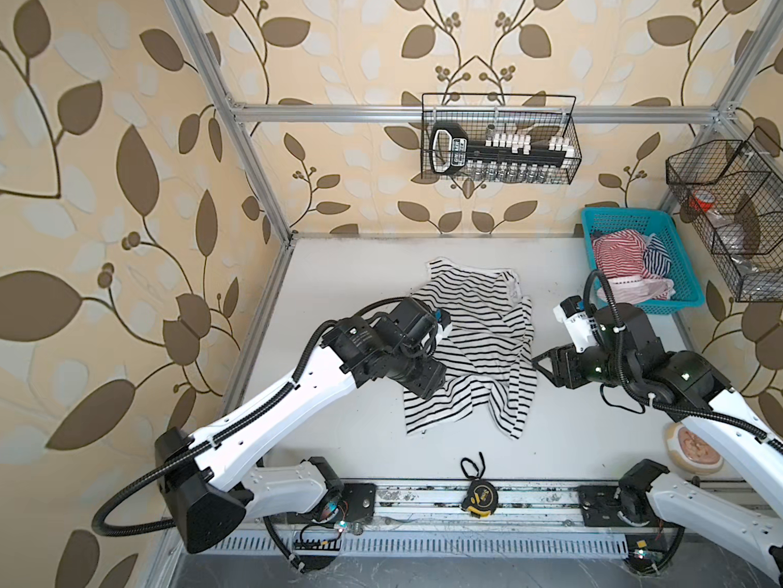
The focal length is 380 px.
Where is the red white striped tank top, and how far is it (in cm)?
(619, 255), 107.3 cm
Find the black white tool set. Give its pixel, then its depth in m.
(499, 157), 0.849 m
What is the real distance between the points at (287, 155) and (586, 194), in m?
0.86
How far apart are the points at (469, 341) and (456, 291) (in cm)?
16.3
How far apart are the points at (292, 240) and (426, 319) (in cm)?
85.6
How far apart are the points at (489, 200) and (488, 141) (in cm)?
33.9
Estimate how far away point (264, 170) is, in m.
1.09
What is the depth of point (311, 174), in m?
1.09
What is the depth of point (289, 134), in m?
1.00
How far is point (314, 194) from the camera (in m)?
1.15
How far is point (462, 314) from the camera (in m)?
1.04
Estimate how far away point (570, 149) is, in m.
0.84
